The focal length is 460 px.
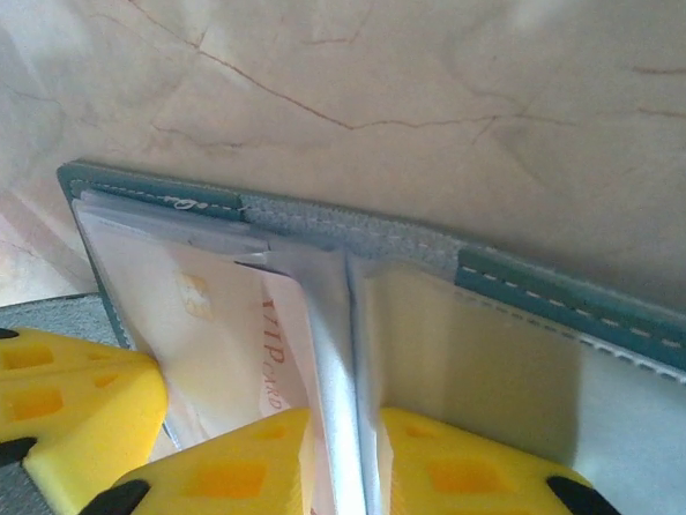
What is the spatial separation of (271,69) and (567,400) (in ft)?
0.217

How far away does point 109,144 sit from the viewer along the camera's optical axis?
9.9 cm

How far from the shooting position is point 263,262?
77 mm

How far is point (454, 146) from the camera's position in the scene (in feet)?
0.204

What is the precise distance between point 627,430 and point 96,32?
110 millimetres

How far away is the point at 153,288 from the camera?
0.098 metres

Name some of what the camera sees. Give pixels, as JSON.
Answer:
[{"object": "upright clear sleeve", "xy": [329, 329]}]

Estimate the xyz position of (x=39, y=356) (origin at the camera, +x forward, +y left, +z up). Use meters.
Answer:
(0.109, 0.074, -0.024)

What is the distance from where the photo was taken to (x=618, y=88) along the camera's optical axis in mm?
50

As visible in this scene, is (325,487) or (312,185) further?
(325,487)

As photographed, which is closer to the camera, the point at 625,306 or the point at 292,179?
the point at 625,306

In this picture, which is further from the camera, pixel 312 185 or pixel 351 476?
pixel 351 476

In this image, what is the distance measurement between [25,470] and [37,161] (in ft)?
0.257

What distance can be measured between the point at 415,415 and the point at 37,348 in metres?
0.092

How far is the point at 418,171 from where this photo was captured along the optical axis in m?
0.067

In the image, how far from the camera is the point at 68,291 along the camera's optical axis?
15.0cm

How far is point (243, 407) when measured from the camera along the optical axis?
0.103m

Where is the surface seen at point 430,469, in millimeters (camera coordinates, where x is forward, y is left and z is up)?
(68, -13, -32)
